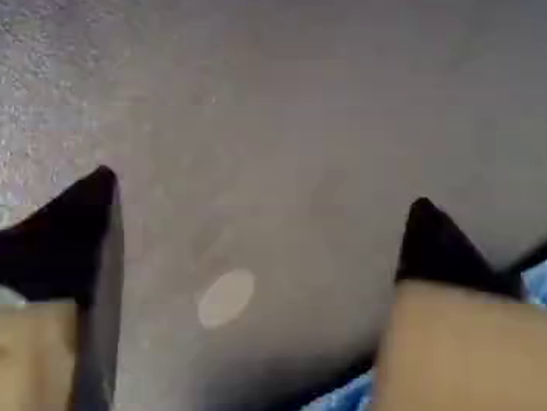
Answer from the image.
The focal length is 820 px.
Q: If you measured straight from the surface at 248,61 to the surface at 227,78 with a ruler, what would you get?
A: 0.4 cm.
Q: Looking at this photo, what's the depth of the surface at 127,137?
(A) 6.3 cm (B) 3.9 cm (C) 16.9 cm (D) 10.3 cm
A: D
Q: Need depth of the surface at 73,103 from the camera.
(A) 24.8 cm (B) 9.6 cm (C) 15.4 cm
A: B
Q: What's the z-distance of the surface at 227,78 from the camera?
(A) 10.8 cm (B) 21.1 cm
A: A
Q: I need to know: is the surface at 248,61 over 25 cm from the camera?
(A) No (B) Yes
A: A
Q: Length of the straight line joining the surface at 137,160 and the surface at 256,82?
A: 2.0 cm.
Q: Tell me how far into the scene the surface at 247,6 sits, measured from the camera.
(A) 82.3 cm (B) 10.4 cm (C) 20.8 cm (D) 41.3 cm
A: B
